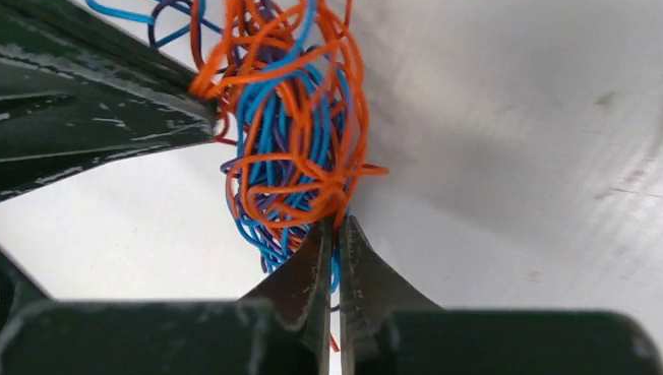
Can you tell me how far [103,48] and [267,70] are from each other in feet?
0.13

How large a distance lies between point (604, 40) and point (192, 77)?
0.12 metres

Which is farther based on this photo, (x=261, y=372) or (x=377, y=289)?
(x=377, y=289)

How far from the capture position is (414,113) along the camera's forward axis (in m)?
0.16

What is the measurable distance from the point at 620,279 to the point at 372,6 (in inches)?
4.90

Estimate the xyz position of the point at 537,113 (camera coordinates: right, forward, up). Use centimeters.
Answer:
(6.7, 14.0, 2.4)

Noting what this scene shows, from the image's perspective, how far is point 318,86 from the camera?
0.431 ft

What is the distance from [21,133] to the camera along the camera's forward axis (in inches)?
4.04

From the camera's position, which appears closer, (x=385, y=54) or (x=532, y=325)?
(x=532, y=325)

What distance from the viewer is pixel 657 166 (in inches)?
5.04

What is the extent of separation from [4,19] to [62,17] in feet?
0.04

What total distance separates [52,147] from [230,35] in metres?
0.05

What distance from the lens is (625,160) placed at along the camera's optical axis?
131 millimetres

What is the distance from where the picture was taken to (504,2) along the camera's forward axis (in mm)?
139

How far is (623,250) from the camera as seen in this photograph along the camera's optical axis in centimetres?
13.5

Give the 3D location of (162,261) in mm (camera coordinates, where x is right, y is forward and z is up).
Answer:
(-88, 228, -38)

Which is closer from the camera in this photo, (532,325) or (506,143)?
(532,325)

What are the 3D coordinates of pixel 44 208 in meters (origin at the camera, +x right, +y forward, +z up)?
(-0.176, 0.268, -0.013)

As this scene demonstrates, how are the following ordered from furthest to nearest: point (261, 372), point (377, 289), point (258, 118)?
point (258, 118), point (377, 289), point (261, 372)

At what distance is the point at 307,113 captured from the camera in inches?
5.02

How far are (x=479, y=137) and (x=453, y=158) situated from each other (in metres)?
0.01

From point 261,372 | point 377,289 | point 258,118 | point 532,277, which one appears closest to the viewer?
point 261,372

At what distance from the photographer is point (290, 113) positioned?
0.13m
